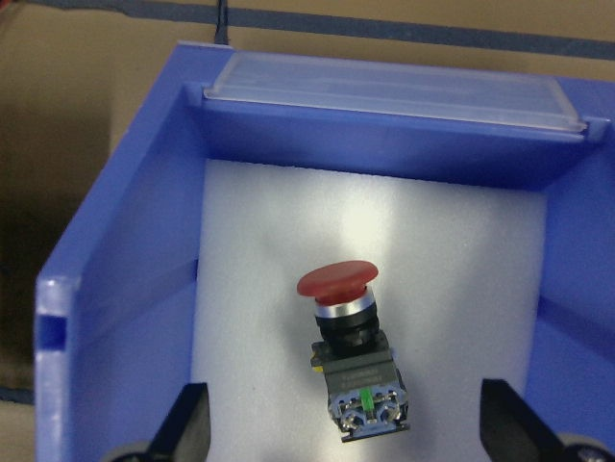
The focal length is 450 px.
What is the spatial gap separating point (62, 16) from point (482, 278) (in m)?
0.277

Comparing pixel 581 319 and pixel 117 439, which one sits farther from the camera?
pixel 581 319

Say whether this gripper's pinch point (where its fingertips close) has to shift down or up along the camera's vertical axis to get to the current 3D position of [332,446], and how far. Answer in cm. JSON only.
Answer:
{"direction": "down", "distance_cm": 5.7}

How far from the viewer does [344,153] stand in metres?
0.214

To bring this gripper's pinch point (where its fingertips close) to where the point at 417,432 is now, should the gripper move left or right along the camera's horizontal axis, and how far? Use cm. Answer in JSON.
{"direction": "right", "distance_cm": 4.5}

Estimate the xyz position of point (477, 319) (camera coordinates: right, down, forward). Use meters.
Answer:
(0.085, 0.045, 0.228)

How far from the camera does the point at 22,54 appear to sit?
262 mm

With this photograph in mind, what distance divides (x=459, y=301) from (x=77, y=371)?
0.572 feet

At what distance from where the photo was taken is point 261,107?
188 mm

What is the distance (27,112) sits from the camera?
0.265 m

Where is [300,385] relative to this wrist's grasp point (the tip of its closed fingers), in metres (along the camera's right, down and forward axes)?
(-0.017, 0.024, 0.076)

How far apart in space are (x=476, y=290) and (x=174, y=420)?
0.532 feet

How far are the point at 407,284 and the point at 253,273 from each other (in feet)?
0.262

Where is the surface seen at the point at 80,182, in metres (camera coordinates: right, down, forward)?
(-0.137, -0.029, 0.266)

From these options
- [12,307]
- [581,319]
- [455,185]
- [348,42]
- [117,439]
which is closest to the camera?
[117,439]

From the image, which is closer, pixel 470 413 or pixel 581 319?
pixel 581 319

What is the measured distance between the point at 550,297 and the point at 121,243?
192 millimetres

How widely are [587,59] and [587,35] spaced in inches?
0.50

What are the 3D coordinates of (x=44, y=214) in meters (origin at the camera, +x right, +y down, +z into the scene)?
(-0.160, -0.010, 0.269)

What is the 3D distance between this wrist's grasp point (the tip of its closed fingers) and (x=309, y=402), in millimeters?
84

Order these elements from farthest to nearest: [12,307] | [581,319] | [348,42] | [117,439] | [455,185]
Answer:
[12,307] → [348,42] → [455,185] → [581,319] → [117,439]

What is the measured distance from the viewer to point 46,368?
12.6cm

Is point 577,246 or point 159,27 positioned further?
point 159,27

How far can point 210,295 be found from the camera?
0.234 meters

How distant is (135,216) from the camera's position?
6.07 inches

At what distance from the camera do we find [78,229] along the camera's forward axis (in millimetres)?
136

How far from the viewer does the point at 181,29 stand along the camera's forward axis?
0.255 meters
